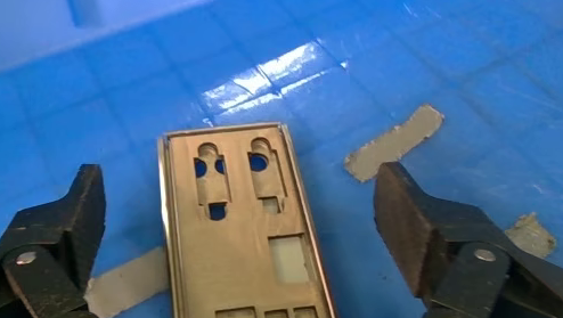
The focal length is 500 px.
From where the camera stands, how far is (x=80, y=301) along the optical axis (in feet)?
0.297

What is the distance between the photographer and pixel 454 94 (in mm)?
212

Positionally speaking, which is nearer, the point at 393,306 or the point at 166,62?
the point at 393,306

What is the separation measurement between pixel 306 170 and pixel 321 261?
0.037 metres

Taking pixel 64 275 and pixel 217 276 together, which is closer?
pixel 64 275

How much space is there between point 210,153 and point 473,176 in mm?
94

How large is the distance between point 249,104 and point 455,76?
8.7 centimetres

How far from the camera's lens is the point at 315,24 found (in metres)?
0.231

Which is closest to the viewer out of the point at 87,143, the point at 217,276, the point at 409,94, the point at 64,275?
the point at 64,275

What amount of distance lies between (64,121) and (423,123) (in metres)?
0.140

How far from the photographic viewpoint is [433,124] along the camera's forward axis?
20.1cm

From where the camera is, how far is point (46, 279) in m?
0.096

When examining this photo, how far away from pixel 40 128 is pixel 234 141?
7.6cm

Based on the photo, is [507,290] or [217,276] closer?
[507,290]

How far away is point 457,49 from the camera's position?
0.229 metres

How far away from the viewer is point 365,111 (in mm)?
202

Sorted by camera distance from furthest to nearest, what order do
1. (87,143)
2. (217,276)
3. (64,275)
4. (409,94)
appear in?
1. (409,94)
2. (87,143)
3. (217,276)
4. (64,275)

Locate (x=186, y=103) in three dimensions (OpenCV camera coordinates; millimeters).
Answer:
(-39, -22, 196)

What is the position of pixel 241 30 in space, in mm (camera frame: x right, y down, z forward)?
(-19, -58, 224)

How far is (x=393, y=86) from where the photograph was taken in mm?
212

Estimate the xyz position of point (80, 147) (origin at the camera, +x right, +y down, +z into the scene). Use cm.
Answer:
(-7.6, -0.4, 17.8)

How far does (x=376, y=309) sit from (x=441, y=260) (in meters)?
0.038

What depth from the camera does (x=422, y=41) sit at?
0.755 feet
